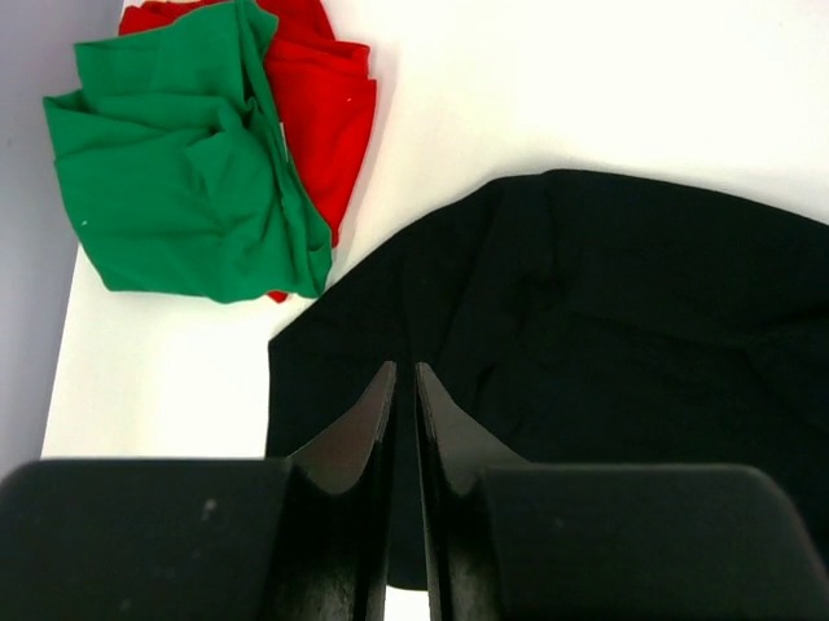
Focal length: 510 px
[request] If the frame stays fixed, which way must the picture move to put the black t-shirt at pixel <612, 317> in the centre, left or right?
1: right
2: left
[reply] 2
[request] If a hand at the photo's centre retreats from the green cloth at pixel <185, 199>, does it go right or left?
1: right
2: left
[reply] 1
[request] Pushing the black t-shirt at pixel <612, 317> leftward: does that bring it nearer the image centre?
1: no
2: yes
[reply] 2
